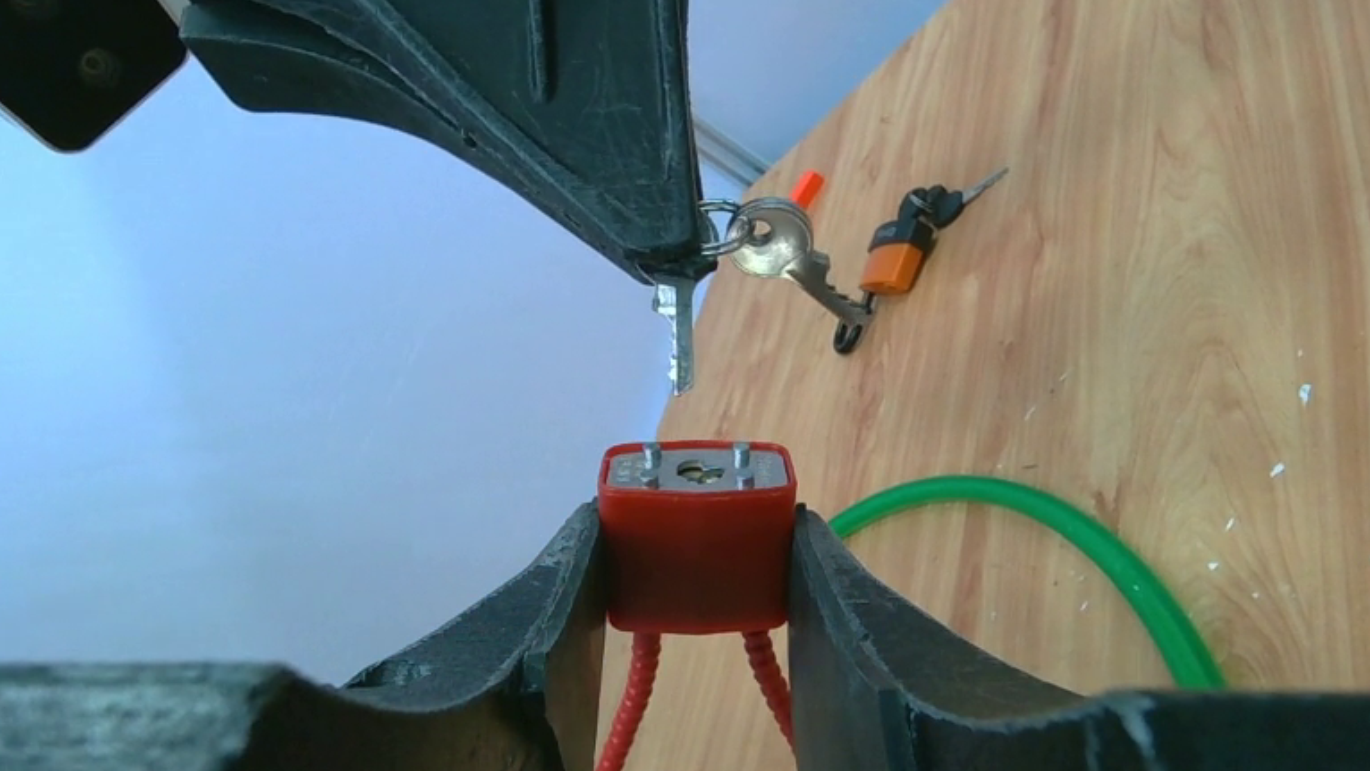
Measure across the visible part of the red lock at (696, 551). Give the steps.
Physical span ≈ 3.4 cm
Endpoints: (696, 440), (696, 634)
Span in the image = 634 - 440 = 194 px
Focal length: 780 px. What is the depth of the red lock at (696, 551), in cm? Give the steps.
Distance from the camera = focal length * physical span / span in the image = 780 * 3.4 / 194 = 13.7 cm
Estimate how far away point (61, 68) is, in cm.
16.7
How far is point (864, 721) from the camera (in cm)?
7.2
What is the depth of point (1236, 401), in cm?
25.7
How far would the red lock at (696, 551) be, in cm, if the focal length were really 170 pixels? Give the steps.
Distance from the camera = focal length * physical span / span in the image = 170 * 3.4 / 194 = 3.0 cm
